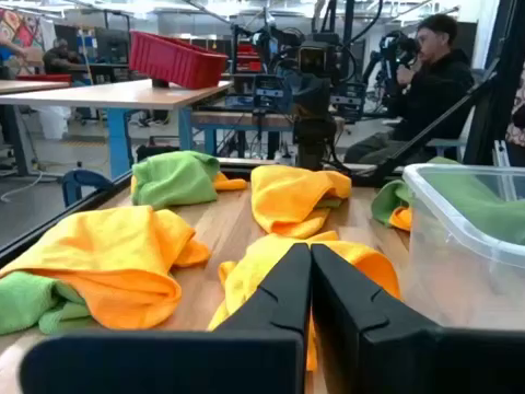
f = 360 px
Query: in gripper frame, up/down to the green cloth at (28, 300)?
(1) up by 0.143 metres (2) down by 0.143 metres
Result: (2) down by 0.143 metres
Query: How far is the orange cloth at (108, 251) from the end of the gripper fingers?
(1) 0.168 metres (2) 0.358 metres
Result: (2) 0.358 metres
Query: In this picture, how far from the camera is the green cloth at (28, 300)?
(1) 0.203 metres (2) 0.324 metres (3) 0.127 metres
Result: (2) 0.324 metres
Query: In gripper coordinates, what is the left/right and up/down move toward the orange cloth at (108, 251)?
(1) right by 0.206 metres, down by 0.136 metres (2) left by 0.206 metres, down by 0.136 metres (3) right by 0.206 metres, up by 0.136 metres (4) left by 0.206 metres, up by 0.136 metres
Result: (2) left by 0.206 metres, down by 0.136 metres
